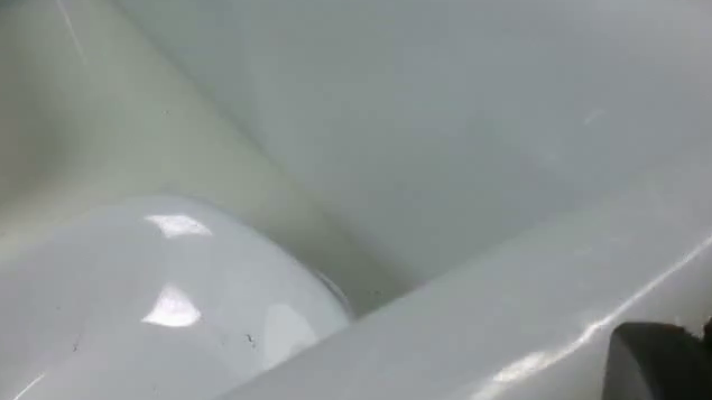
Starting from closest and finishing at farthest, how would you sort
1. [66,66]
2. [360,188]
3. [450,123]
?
[450,123] < [360,188] < [66,66]

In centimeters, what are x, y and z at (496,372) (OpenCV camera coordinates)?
(1.8, 2.2, 13.1)

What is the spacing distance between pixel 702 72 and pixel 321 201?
18.9 centimetres

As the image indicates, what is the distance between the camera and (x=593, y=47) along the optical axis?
0.21m

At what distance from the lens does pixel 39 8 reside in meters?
0.48

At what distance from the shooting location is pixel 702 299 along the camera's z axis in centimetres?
14.5

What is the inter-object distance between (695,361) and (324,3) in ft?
0.71

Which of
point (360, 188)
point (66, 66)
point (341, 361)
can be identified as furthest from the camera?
point (66, 66)

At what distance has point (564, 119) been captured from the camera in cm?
22.9

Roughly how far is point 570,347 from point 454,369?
0.051 ft

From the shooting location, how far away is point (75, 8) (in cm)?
48.0

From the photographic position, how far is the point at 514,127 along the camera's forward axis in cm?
24.6

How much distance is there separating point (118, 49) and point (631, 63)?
297 mm

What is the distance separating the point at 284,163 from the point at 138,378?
115 mm

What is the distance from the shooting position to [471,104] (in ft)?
0.85

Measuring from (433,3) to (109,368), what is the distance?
13.7 cm

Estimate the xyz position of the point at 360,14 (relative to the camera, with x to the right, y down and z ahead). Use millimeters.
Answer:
(1, -54, 289)

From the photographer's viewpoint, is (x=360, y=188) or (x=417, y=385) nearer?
(x=417, y=385)

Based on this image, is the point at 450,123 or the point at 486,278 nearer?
the point at 486,278

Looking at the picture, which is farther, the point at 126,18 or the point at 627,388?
the point at 126,18

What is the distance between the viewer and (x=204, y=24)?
393 millimetres

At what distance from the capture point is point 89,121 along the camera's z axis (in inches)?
16.24

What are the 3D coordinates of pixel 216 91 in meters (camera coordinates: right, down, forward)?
(-0.056, -0.044, 0.406)
